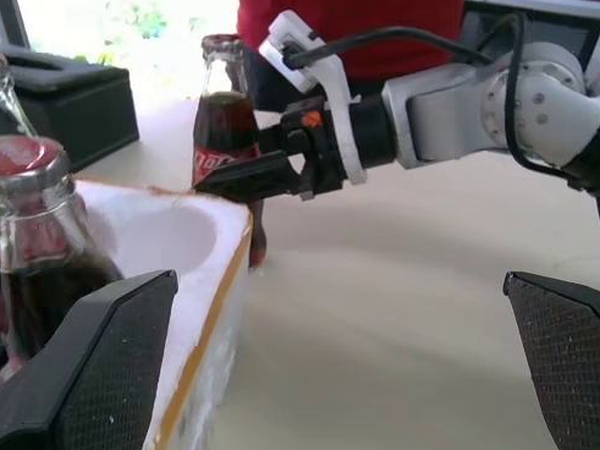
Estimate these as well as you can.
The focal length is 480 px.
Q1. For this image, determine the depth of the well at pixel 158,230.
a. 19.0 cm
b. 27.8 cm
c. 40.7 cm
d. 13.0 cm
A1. b

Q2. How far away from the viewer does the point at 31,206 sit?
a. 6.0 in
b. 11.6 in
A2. a

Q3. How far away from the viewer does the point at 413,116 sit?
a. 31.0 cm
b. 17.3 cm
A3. a

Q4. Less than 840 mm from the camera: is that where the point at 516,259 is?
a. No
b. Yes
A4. b

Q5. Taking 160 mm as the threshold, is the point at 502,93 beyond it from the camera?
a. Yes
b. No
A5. a

